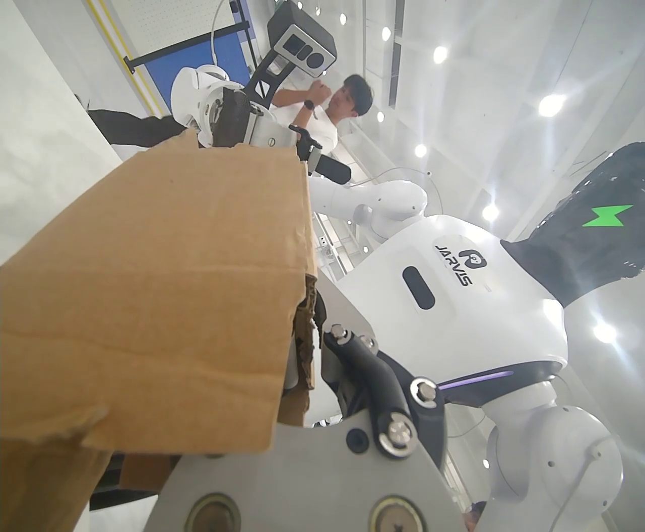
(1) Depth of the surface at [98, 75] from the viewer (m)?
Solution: 1.7 m
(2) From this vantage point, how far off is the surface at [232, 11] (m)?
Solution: 2.1 m
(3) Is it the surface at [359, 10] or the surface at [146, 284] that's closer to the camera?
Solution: the surface at [146, 284]
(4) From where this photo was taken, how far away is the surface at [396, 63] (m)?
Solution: 4.4 m
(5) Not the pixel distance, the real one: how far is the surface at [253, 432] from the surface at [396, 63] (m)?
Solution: 6.2 m
